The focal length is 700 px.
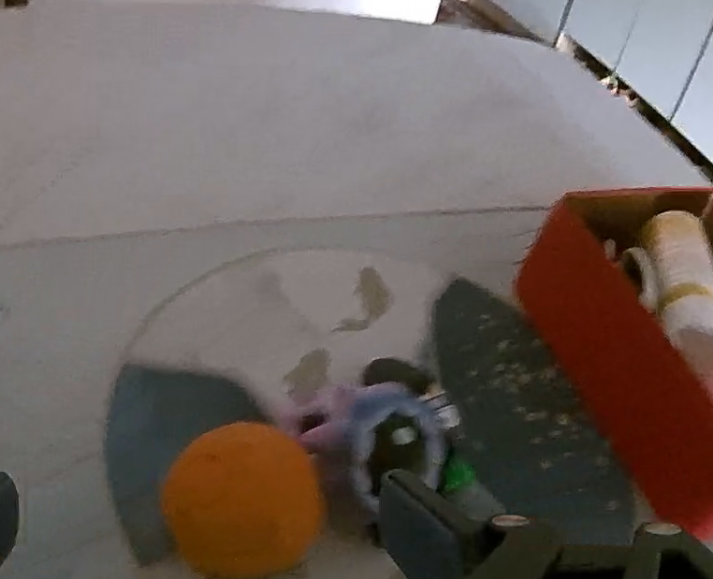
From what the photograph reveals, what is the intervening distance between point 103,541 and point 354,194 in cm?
25.7

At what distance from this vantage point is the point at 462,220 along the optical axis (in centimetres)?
43.0

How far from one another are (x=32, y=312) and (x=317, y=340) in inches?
5.21

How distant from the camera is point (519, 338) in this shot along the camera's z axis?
1.208 feet

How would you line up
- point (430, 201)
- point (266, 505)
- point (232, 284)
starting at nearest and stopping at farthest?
point (266, 505)
point (232, 284)
point (430, 201)

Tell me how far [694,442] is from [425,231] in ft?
0.65

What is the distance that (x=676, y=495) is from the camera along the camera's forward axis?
0.29m

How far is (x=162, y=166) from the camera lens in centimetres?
39.3

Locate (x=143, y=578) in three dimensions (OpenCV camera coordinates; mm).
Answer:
(-71, 102, 222)

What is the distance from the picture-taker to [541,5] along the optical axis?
2.73 m

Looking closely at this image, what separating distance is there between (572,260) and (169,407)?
0.21 meters

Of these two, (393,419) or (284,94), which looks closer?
(393,419)

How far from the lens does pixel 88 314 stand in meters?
0.30

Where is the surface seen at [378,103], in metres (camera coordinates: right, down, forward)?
(0.020, -0.138, 0.514)

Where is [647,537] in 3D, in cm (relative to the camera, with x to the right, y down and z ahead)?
(4.6, 3.6, 9.7)

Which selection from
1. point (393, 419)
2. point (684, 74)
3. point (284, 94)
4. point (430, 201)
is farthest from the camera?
point (684, 74)

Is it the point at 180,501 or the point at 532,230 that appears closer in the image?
the point at 180,501

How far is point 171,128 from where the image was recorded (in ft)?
1.39

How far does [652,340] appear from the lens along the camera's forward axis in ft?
1.00

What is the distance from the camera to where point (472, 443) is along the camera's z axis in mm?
308

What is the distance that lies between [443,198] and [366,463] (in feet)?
0.80

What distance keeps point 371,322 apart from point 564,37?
266.3 cm

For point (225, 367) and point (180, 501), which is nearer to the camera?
point (180, 501)
